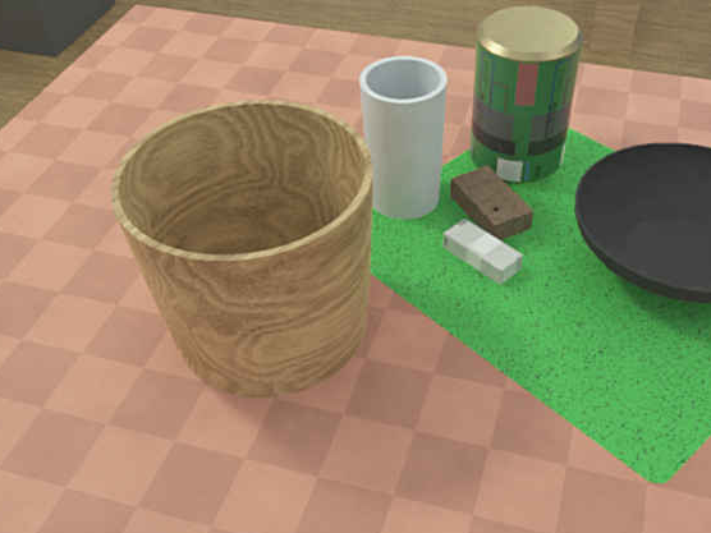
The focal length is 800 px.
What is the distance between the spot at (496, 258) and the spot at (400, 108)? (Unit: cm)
11.8 cm.
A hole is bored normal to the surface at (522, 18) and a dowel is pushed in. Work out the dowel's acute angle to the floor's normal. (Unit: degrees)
0 deg.
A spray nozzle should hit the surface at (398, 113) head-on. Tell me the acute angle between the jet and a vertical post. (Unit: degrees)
89 deg.
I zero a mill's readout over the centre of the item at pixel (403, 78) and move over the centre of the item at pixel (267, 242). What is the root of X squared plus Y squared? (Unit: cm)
15.3 cm.
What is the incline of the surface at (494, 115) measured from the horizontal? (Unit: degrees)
90 deg.
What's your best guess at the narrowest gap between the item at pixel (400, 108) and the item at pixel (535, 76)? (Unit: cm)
3.5 cm.
